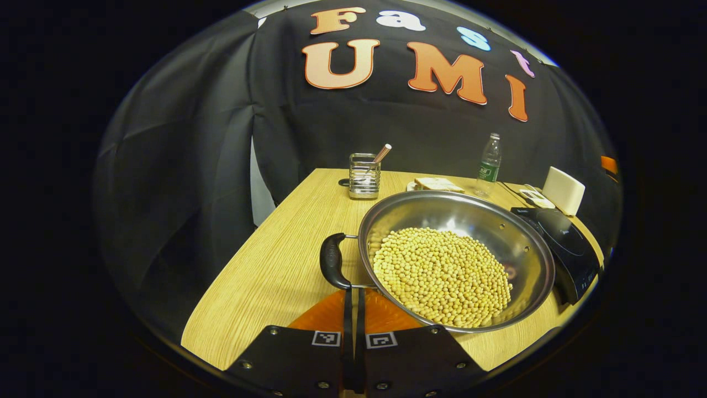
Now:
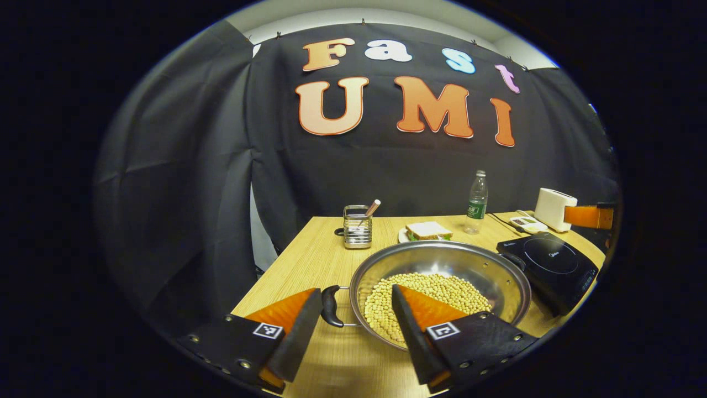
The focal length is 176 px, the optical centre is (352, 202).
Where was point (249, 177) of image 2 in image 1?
[250, 132]
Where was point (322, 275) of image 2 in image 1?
[324, 226]
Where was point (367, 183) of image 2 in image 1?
[374, 137]
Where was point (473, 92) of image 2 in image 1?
[487, 65]
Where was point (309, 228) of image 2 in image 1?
[311, 178]
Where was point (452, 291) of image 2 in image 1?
[467, 252]
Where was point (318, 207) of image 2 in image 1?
[322, 161]
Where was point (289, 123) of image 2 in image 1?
[294, 80]
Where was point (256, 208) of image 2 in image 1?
[256, 164]
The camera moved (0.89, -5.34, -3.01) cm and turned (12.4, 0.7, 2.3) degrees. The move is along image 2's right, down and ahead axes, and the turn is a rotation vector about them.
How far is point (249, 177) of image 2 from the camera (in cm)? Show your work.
Match in image 1: (250, 132)
Lens distortion: too large to triangulate
Depth by eye ≈ 66.5 cm
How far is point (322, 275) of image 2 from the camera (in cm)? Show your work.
Match in image 1: (324, 226)
Lens distortion: too large to triangulate
Depth by eye ≈ 34.4 cm
